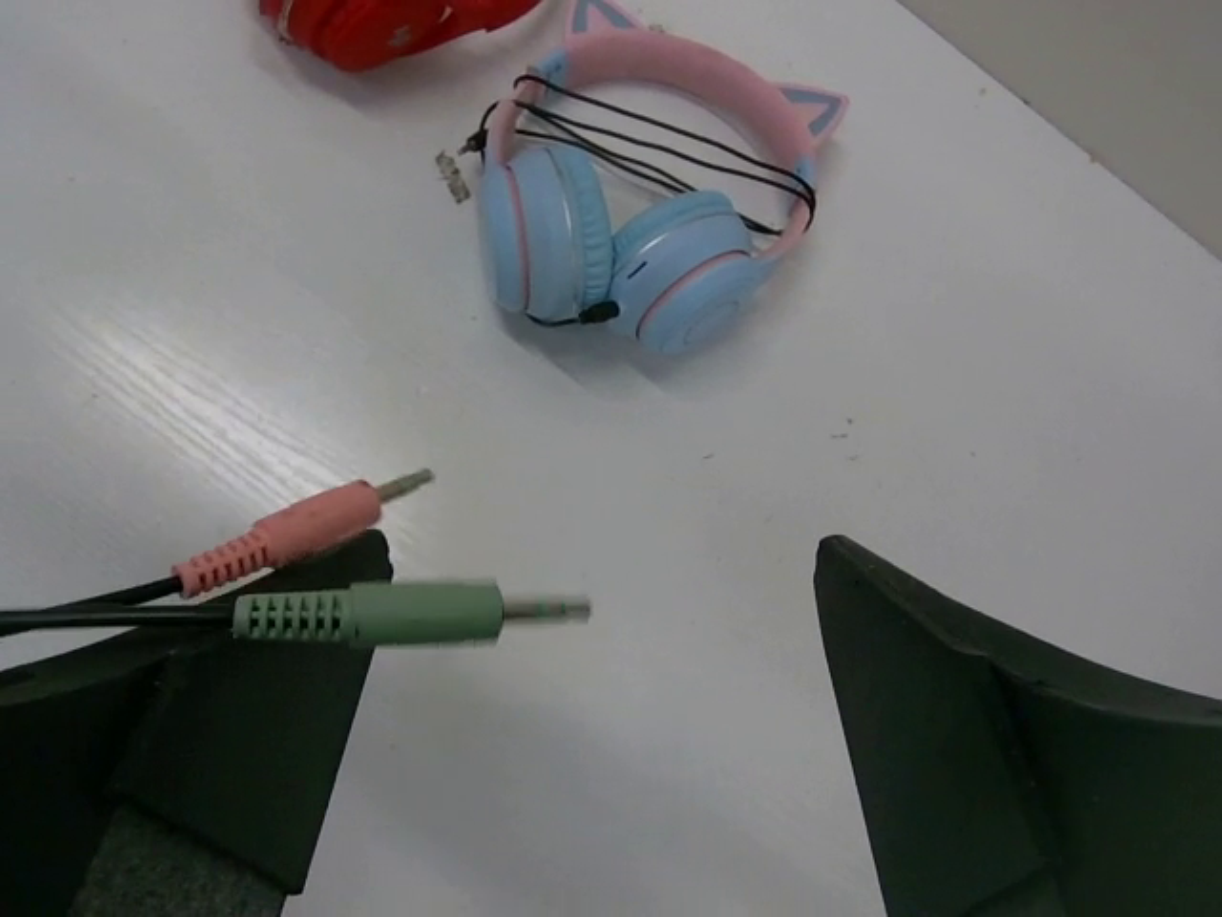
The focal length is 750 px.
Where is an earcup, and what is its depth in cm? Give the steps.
Position in the image: (684, 277)
Opposite edges: (616, 300), (750, 246)
Size in pixels = sqrt((750 - 616)**2 + (300 - 246)**2) = 144 px
Actual size ~ 7.2 cm
Distance from the camera = focal length * actual size / size in pixels = 750 * 7.2 / 144 = 37.5 cm
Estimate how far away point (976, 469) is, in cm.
44.3
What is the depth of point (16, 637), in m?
0.31
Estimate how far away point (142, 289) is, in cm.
35.4
